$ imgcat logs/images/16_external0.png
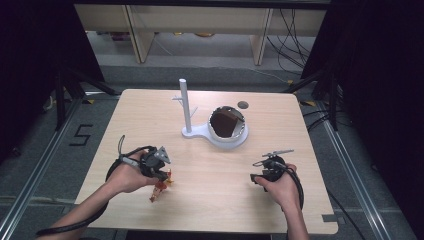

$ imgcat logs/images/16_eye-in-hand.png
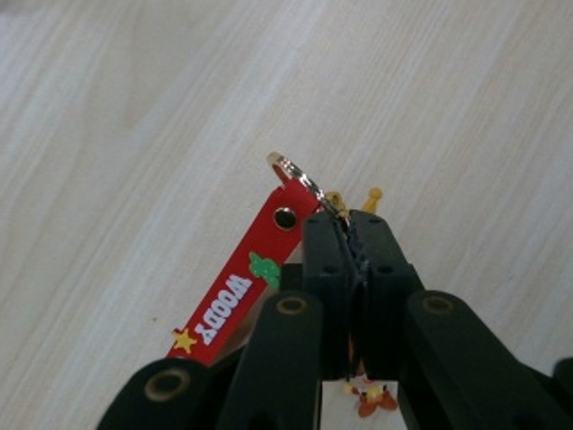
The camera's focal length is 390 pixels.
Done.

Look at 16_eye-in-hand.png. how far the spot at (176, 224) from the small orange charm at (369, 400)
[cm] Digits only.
11.5
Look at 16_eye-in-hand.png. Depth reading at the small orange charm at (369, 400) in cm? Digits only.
16.4
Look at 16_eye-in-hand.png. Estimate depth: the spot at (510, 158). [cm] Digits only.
16.7
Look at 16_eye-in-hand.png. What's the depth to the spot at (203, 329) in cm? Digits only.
15.9
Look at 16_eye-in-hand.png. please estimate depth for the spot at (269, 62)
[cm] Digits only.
18.2
